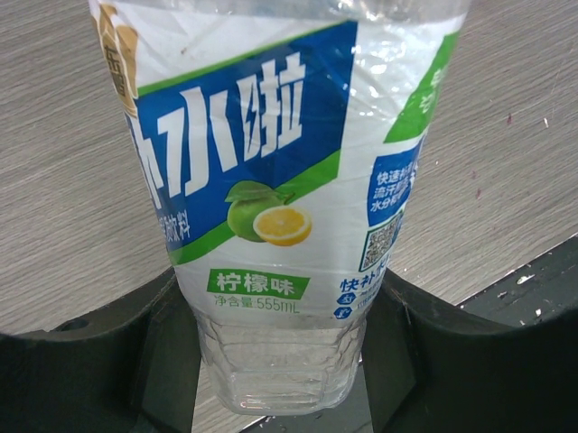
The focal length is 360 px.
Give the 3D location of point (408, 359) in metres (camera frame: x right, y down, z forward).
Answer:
(0.027, 0.032, 0.080)

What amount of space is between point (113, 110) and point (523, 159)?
330 millimetres

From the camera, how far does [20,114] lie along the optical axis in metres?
0.244

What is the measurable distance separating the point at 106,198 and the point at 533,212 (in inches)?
13.24

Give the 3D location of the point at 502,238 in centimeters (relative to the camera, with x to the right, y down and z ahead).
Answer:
(17.4, 1.7, 28.8)

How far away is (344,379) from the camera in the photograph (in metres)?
0.123

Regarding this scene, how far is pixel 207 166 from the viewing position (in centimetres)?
6.9

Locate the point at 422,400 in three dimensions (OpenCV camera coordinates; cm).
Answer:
(2.8, 3.9, 7.5)

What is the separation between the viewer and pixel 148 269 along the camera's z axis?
9.67 inches

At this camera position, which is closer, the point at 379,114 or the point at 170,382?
the point at 379,114

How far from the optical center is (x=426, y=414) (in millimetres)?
73

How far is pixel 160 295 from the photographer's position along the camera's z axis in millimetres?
99

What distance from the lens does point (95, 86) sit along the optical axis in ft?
0.830

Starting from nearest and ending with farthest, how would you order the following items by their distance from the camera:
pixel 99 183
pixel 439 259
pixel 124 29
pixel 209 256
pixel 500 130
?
pixel 124 29 < pixel 209 256 < pixel 99 183 < pixel 439 259 < pixel 500 130

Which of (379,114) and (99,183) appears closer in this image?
(379,114)

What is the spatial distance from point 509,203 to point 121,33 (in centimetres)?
31.6

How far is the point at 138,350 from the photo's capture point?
0.257 ft

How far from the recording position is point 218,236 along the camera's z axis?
0.258 ft

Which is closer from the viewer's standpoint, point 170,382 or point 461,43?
point 170,382

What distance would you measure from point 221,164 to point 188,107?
1.2 centimetres

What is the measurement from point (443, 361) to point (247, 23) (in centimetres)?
6.8

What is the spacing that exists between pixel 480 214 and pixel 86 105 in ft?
1.024

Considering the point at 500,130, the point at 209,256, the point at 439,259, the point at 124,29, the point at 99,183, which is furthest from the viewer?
the point at 500,130
